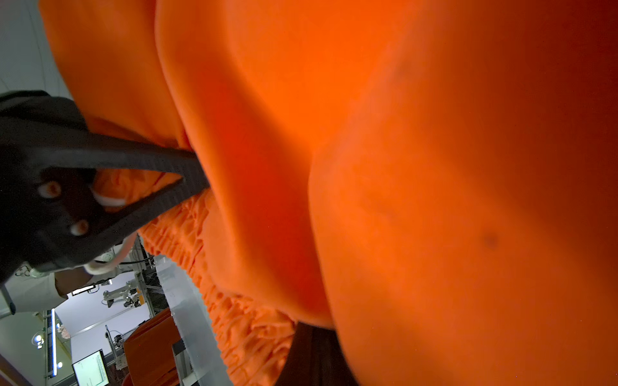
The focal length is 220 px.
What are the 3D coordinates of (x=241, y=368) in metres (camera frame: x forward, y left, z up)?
(0.098, 0.031, -0.075)

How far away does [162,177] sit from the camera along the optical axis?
0.113m

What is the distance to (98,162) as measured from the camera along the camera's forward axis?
3.66 inches

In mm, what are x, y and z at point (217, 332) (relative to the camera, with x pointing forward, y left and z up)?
(105, 45, -64)

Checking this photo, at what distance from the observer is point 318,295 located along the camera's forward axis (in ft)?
0.278

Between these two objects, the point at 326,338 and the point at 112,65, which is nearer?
the point at 326,338

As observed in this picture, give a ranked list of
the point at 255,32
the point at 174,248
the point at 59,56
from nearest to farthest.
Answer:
the point at 255,32 → the point at 59,56 → the point at 174,248

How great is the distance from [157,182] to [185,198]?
0.015 metres

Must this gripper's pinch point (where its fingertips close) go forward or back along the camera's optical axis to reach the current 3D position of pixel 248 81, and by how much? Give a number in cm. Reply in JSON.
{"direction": "back", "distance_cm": 2.2}

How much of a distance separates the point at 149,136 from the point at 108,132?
17 mm

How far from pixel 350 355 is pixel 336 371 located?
1.6 cm

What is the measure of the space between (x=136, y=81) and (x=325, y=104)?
89 millimetres

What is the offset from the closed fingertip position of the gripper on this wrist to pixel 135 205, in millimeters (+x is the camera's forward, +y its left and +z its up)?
(13, 89, 44)

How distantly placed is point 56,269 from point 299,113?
137 mm

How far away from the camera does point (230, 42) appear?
0.071 m

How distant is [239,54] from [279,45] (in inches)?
0.67

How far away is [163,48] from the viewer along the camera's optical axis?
3.17 inches

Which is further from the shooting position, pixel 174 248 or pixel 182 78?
pixel 174 248

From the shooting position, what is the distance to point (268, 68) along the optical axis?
68 millimetres

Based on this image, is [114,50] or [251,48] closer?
[251,48]

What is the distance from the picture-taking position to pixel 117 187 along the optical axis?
0.105 m

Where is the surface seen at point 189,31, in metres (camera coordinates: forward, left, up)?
(0.075, 0.042, 0.052)

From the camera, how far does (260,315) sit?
98mm

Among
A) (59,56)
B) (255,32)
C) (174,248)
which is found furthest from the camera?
(174,248)

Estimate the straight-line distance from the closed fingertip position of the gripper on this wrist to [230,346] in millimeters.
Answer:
41

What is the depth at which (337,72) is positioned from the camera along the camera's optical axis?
0.061 m
